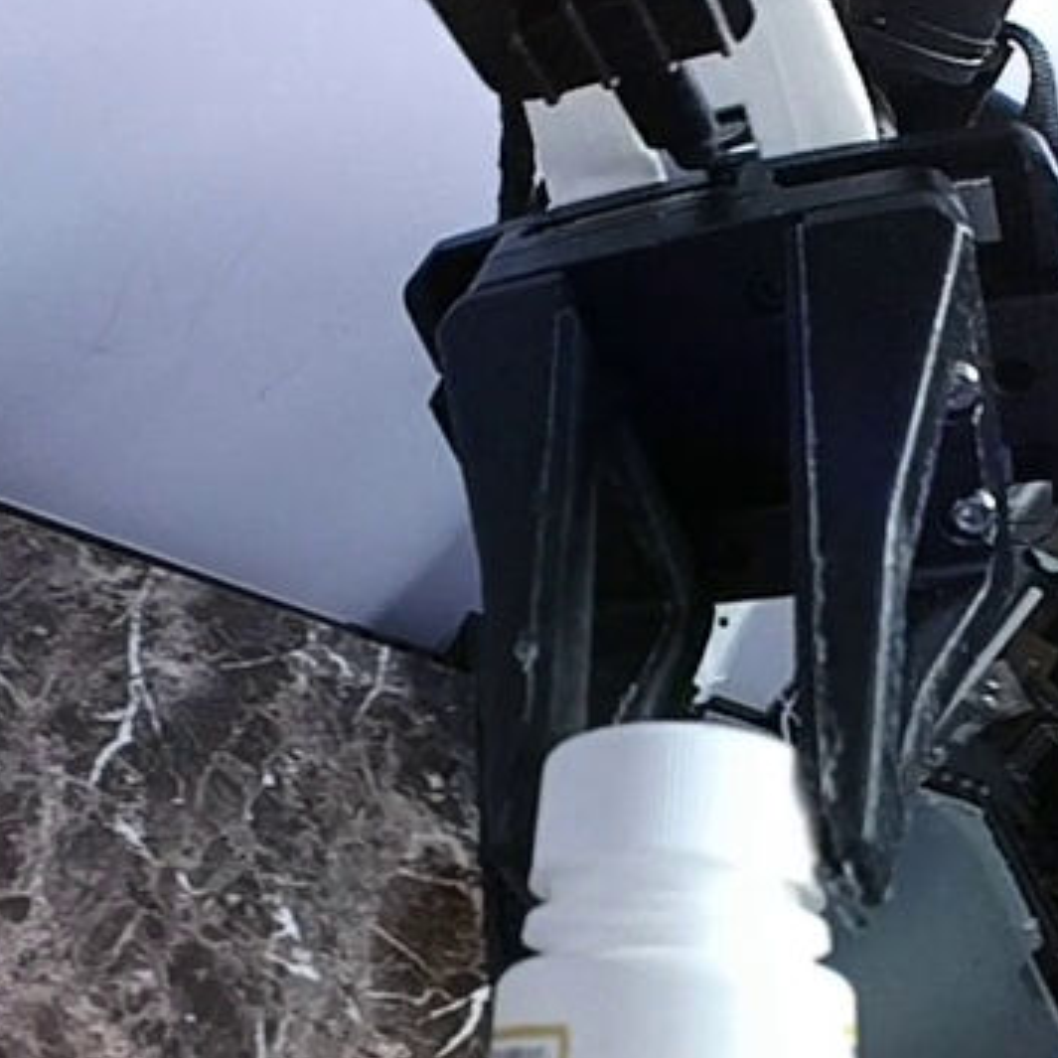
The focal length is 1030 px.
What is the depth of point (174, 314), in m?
0.59
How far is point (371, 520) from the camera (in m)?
0.71
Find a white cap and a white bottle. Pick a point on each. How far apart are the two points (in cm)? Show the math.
White cap: at (707, 794), depth ≈ 8.8 cm
White bottle: at (675, 1035), depth ≈ 7.6 cm
Gap across the image ≈ 1.8 cm
Depth gap = 8.8 - 7.6 = 1.2 cm
Total distance = √(gap across the image² + depth gap²) = √(1.8² + 1.2²) = 2.2 cm
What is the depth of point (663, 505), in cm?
15.5
